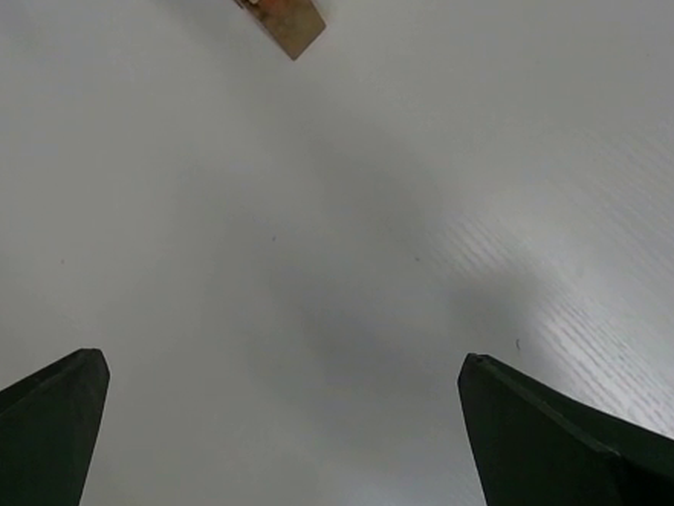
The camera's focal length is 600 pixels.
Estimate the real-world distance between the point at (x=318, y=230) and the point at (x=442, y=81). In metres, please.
0.114 meters
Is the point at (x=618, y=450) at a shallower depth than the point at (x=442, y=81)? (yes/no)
yes
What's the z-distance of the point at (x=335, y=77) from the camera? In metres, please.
0.381 meters
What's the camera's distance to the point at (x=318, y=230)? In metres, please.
0.378 meters
